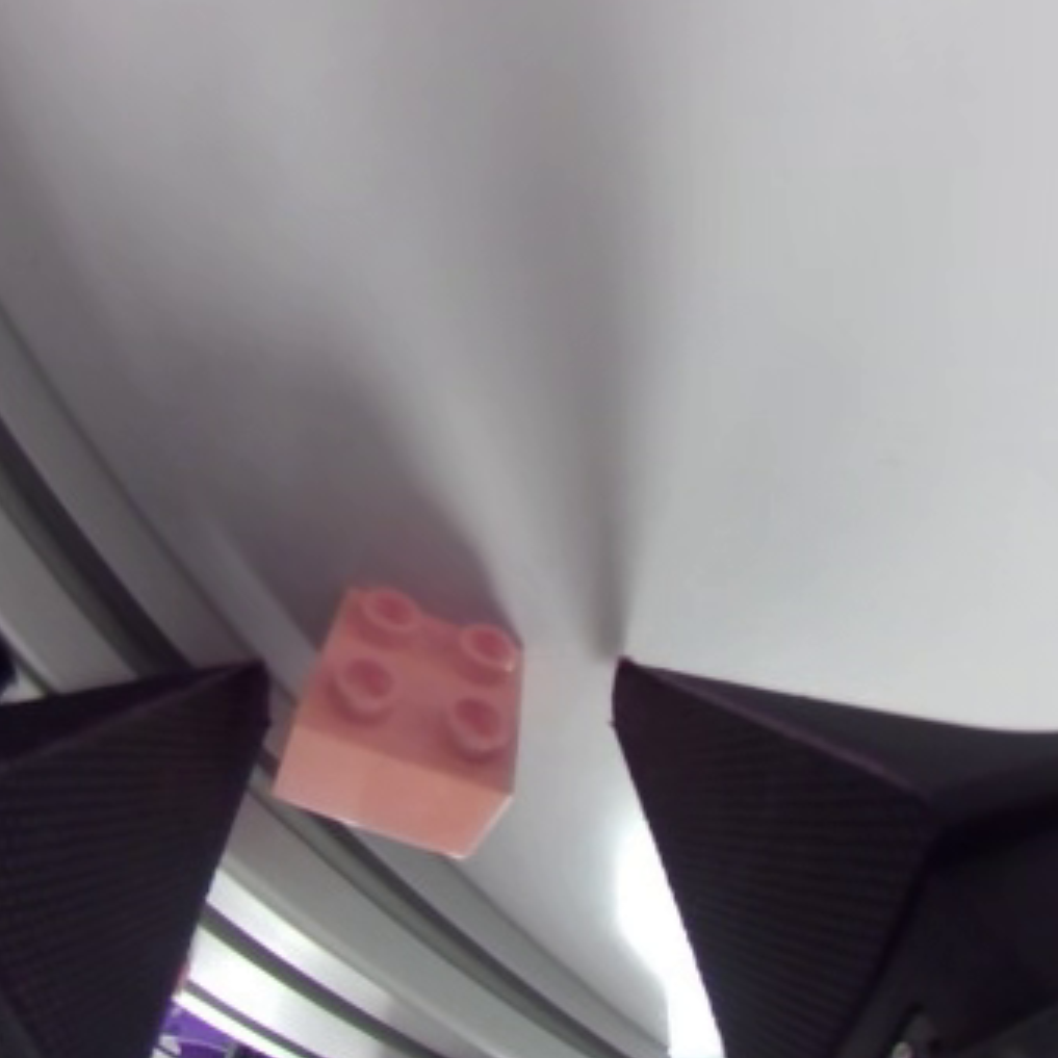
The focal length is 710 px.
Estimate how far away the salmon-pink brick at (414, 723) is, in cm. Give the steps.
Real size ≈ 3.1 cm
Edge pixels: (304, 684), (516, 759)
Size in the image = √((516 − 304)² + (759 − 684)²) = 225 px
Depth = focal length × real size / size in the image = 710 × 3.1 / 225 = 9.8 cm
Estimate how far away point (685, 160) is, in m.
0.077
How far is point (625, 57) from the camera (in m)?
0.072
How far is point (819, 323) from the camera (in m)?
0.084
